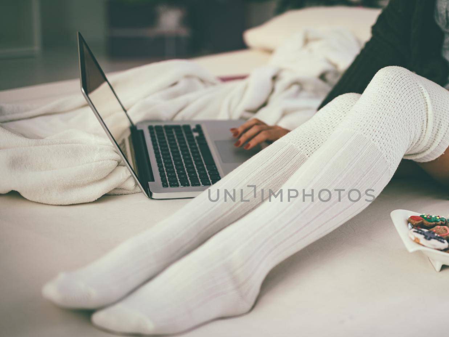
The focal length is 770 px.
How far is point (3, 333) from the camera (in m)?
0.974
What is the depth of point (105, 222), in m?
1.223
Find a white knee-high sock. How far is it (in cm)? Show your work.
Position in the image: (301, 218)
Endpoints: (118, 332), (447, 90)
Span in pixels = sqrt((447 - 118)**2 + (332 - 90)**2) = 408 px
Real span ~ 56.7 cm
Depth = focal length * real span / span in pixels = 770 * 56.7 / 408 = 107.0 cm
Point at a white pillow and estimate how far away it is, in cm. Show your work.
Position in the image: (310, 21)
Endpoints: (243, 36), (380, 11)
Span in pixels = sqrt((380 - 243)**2 + (36 - 11)**2) = 139 px
Real span ~ 42.7 cm
Depth = focal length * real span / span in pixels = 770 * 42.7 / 139 = 236.5 cm
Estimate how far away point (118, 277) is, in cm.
99.6
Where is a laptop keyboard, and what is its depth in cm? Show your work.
Position in the image: (183, 156)
Endpoints: (150, 125), (209, 185)
Span in pixels = sqrt((209 - 150)**2 + (185 - 125)**2) = 84 px
Real span ~ 15.4 cm
Depth = focal length * real span / span in pixels = 770 * 15.4 / 84 = 141.2 cm
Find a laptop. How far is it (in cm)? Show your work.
Position in the image: (161, 140)
Endpoints: (81, 88), (219, 179)
Span in pixels = sqrt((219 - 81)**2 + (179 - 88)**2) = 165 px
Real span ~ 30.1 cm
Depth = focal length * real span / span in pixels = 770 * 30.1 / 165 = 140.5 cm
